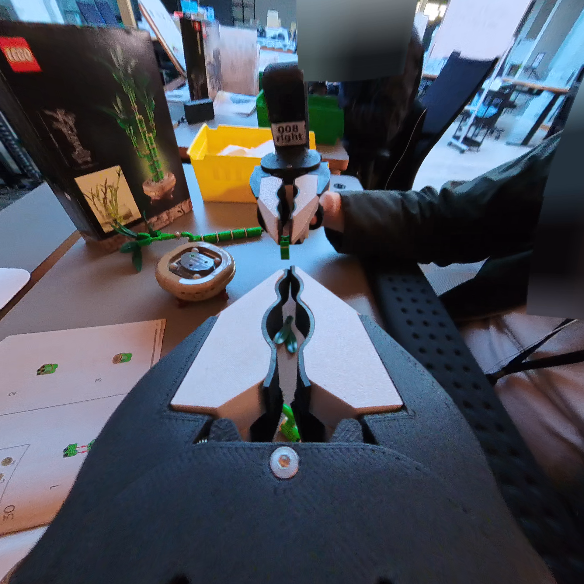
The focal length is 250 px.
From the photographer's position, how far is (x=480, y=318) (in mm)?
394

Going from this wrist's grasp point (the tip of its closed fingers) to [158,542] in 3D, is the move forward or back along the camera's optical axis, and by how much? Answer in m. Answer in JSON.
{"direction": "back", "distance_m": 0.112}

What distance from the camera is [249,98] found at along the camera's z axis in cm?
110.3

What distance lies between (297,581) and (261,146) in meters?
0.70

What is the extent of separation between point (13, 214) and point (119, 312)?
1.177ft

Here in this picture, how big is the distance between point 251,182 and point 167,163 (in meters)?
0.26

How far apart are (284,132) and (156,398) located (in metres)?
0.31

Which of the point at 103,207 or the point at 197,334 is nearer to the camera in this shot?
the point at 197,334

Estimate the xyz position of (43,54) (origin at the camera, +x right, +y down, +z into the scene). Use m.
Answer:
(-0.267, -0.255, 0.263)

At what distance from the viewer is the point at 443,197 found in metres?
0.41

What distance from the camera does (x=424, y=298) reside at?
0.37m

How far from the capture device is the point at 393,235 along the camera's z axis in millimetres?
400

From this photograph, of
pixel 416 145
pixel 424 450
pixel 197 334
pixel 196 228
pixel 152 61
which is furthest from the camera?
pixel 416 145

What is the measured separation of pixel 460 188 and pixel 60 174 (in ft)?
1.93

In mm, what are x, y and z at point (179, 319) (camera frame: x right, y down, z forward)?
(-152, 38, 331)

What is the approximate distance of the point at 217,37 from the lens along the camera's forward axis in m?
1.07

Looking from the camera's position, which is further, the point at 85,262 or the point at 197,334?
the point at 85,262

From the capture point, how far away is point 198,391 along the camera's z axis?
0.07 metres

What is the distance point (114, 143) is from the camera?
35.2 centimetres

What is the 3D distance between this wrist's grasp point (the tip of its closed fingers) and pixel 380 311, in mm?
254

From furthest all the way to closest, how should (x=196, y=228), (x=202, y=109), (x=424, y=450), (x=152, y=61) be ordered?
(x=202, y=109) → (x=196, y=228) → (x=152, y=61) → (x=424, y=450)

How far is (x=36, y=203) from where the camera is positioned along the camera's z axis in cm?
49.0

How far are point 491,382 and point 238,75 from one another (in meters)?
1.63

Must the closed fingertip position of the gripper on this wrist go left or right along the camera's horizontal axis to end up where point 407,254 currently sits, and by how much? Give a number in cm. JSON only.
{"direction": "right", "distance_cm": 19.7}

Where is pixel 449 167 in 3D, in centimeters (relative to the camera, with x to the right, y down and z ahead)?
(195.9, -154.6, 304.9)

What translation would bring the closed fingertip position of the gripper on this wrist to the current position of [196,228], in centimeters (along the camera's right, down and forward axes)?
(-18.7, -11.1, 32.9)

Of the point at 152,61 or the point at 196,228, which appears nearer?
the point at 152,61
